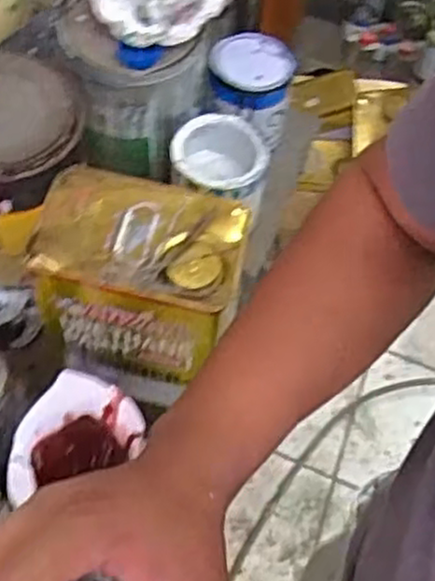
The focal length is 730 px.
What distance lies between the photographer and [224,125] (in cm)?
84.5

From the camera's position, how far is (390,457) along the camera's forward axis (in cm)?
155.5

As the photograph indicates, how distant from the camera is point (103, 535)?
1.022ft

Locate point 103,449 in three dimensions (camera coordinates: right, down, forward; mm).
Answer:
(-98, 132, 641)

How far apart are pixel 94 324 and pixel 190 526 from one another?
0.982 feet

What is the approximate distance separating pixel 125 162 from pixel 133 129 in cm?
4.2

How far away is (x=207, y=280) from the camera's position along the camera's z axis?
56.9 cm

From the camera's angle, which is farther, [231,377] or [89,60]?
[89,60]

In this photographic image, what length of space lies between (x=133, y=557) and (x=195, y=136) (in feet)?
2.015

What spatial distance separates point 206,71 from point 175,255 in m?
0.366

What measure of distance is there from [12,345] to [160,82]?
33.2cm

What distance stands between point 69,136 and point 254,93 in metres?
0.273

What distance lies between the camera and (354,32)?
197.2 cm

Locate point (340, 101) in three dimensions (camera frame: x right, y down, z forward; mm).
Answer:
(255, -395, 1502)

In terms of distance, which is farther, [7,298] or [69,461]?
[7,298]

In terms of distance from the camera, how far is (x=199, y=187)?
0.780m

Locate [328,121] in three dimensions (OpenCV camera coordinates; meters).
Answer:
(0.229, -0.352, 1.502)

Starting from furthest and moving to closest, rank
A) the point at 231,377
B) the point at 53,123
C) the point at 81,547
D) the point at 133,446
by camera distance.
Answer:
the point at 53,123
the point at 133,446
the point at 231,377
the point at 81,547

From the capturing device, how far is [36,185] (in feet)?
2.171

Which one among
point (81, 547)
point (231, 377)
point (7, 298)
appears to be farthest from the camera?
point (7, 298)

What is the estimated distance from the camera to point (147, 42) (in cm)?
75.1

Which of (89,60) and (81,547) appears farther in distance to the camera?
(89,60)

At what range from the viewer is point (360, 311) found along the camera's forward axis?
1.383 ft
